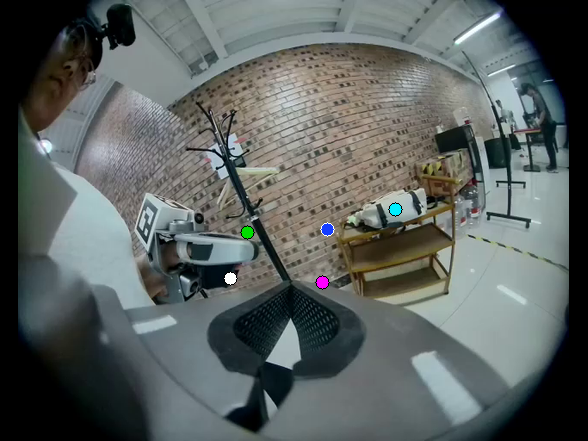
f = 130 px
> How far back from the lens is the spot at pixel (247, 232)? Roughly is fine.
106 centimeters
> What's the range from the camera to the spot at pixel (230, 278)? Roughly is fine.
17 centimeters
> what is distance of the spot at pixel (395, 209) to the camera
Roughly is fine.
50 centimeters
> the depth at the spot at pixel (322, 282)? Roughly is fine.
117 centimeters
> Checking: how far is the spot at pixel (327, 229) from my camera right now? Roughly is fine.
108 centimeters
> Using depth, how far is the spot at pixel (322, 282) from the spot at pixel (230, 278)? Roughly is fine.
119 centimeters
